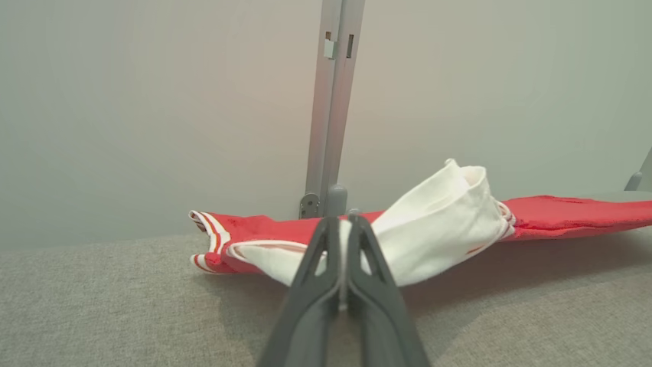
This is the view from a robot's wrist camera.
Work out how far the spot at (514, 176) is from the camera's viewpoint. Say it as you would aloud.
Eighty-seven centimetres
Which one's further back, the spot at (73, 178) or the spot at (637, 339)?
The spot at (73, 178)
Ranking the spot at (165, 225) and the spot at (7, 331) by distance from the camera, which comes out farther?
The spot at (165, 225)
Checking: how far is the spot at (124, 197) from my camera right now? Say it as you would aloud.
Fifty-six centimetres
